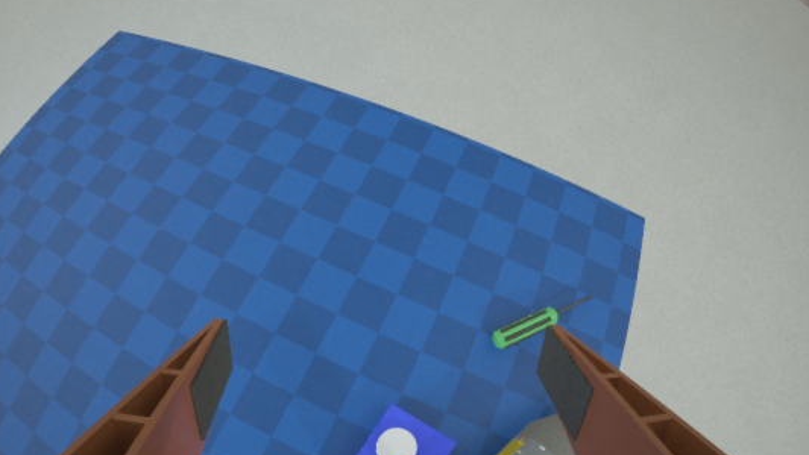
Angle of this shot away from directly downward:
31°
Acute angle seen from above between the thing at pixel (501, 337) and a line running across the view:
24°
